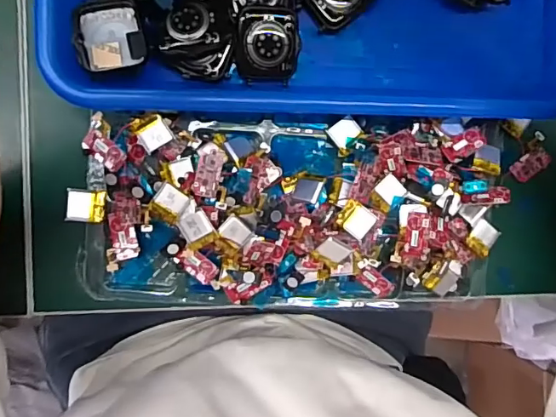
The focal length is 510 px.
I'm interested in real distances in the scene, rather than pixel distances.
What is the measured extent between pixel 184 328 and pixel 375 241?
22.3 centimetres

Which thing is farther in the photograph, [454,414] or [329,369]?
[329,369]

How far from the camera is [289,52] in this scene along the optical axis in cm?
30.2

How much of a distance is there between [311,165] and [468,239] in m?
0.115

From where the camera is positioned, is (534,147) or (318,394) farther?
(534,147)

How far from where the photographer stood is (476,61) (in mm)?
333

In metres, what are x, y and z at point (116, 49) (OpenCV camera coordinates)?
(-0.092, -0.091, 0.294)

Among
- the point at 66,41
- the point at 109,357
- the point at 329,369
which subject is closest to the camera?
the point at 66,41

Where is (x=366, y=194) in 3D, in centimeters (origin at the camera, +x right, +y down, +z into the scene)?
(5.6, -0.9, 31.9)

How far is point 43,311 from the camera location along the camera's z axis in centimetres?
33.2

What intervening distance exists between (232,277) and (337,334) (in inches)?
8.57

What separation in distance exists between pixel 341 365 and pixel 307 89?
176 mm

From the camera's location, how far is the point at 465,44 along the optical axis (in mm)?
332

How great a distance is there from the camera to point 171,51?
0.954 ft

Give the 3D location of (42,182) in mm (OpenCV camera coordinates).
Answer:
(-150, -17, 329)

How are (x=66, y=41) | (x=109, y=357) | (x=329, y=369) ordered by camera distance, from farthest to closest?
(x=109, y=357) > (x=329, y=369) > (x=66, y=41)

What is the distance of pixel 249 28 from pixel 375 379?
0.740 feet

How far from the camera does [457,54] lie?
33.1cm

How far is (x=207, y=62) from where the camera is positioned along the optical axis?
0.985 ft

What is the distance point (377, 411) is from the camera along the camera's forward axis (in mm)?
285

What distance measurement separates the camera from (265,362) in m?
0.320

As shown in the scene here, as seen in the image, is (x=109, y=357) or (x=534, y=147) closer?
(x=534, y=147)

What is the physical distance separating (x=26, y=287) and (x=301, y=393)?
185mm
